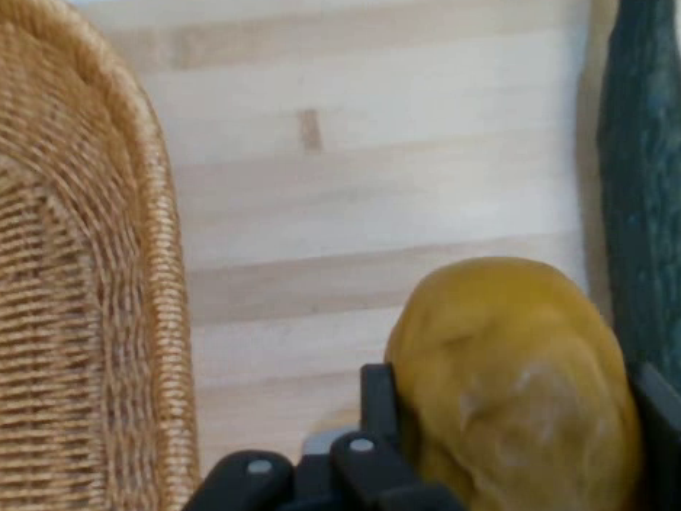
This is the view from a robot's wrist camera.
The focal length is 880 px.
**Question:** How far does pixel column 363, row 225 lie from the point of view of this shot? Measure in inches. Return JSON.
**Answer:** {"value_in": 14.1}

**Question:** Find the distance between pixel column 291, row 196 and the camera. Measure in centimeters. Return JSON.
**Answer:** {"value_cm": 36.5}

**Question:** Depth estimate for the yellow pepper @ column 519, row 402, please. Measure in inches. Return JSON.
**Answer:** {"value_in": 6.0}

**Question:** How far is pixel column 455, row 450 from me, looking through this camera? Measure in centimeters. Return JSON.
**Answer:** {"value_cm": 15.3}

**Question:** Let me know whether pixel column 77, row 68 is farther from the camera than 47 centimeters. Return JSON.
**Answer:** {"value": false}

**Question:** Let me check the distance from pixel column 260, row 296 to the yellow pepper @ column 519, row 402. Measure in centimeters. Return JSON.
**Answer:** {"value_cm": 20.8}

